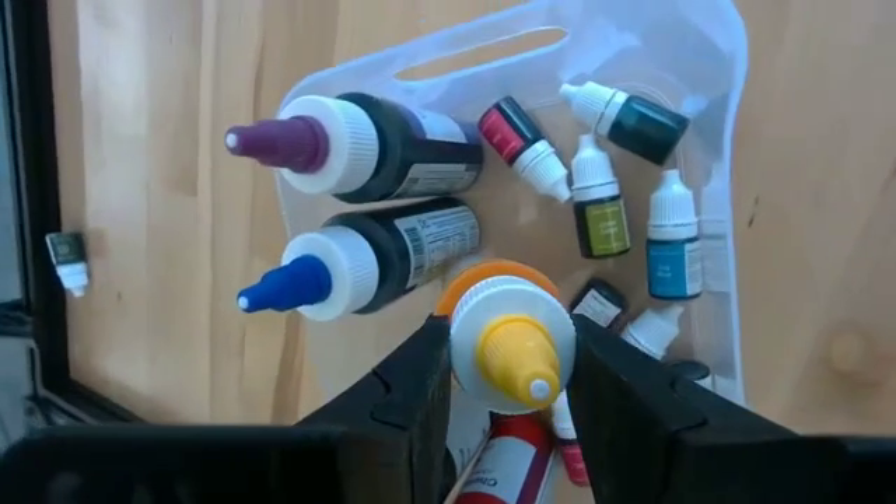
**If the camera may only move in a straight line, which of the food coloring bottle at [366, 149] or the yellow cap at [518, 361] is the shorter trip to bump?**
the yellow cap

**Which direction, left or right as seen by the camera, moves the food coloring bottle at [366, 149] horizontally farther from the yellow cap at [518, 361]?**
left

